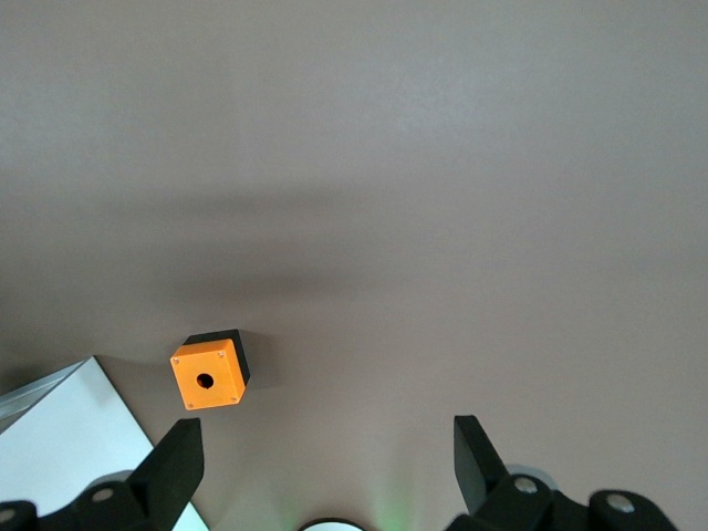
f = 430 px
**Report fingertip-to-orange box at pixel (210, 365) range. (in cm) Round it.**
41 centimeters

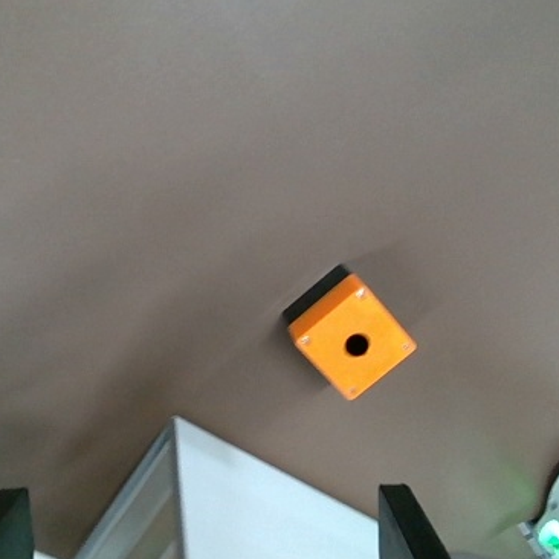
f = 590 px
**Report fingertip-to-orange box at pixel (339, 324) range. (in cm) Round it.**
33 centimeters

